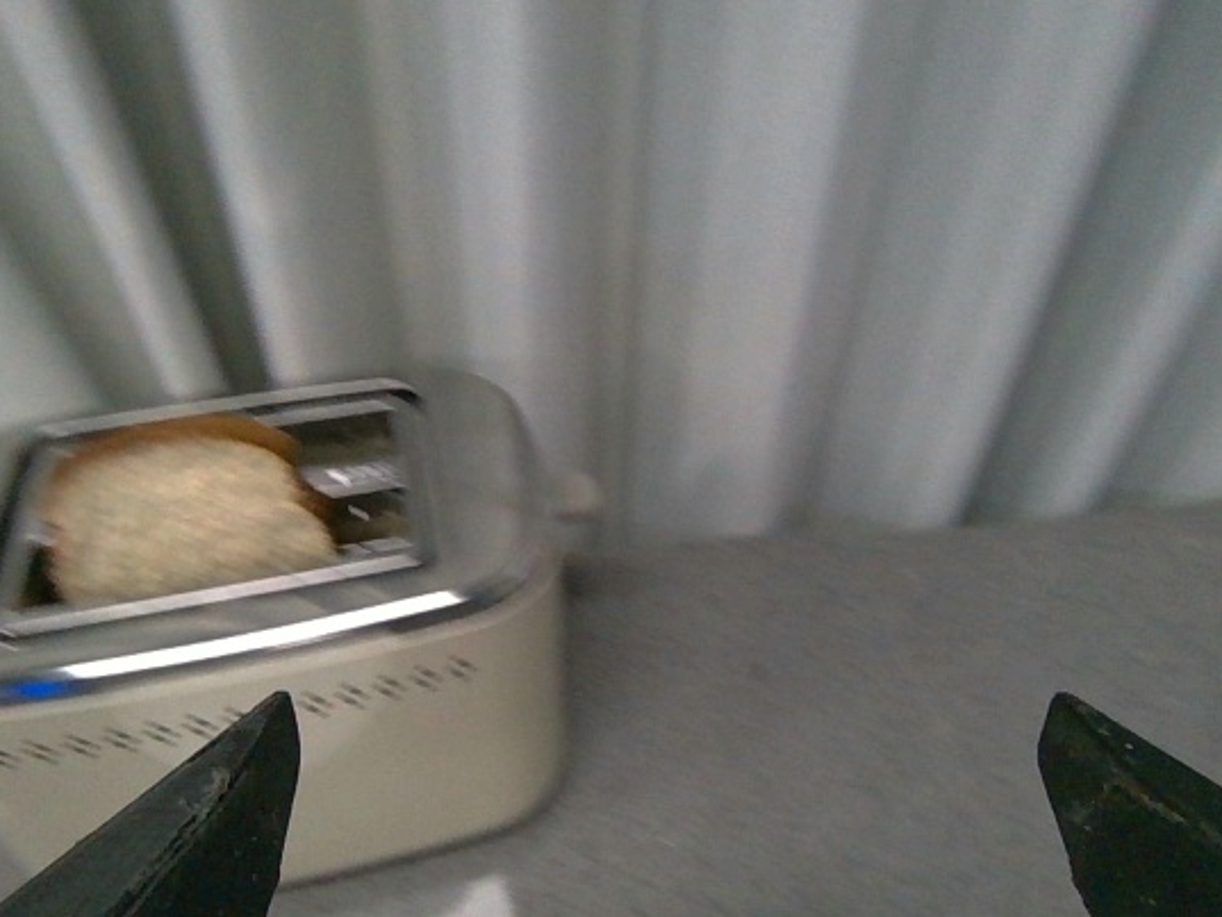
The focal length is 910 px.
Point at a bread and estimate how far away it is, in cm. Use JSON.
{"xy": [196, 501], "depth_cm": 32.6}
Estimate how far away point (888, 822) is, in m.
0.447
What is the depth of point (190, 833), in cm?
7.6
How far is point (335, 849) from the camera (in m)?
0.396
